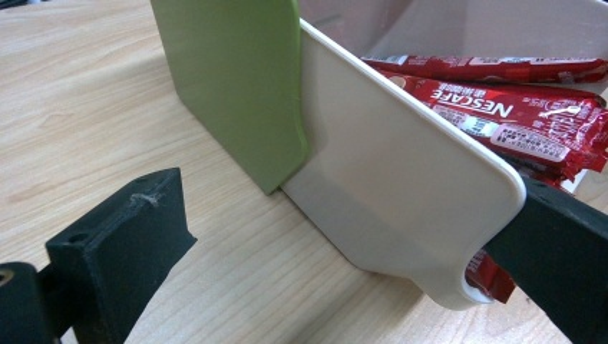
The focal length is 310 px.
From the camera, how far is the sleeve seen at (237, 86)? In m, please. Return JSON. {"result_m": 0.152}
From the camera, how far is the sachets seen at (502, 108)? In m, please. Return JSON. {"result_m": 0.140}
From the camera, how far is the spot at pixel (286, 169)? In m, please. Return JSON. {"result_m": 0.155}
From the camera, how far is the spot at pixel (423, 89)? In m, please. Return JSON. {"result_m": 0.167}
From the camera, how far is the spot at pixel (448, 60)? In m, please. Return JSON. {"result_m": 0.175}
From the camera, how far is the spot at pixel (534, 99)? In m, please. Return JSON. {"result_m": 0.137}
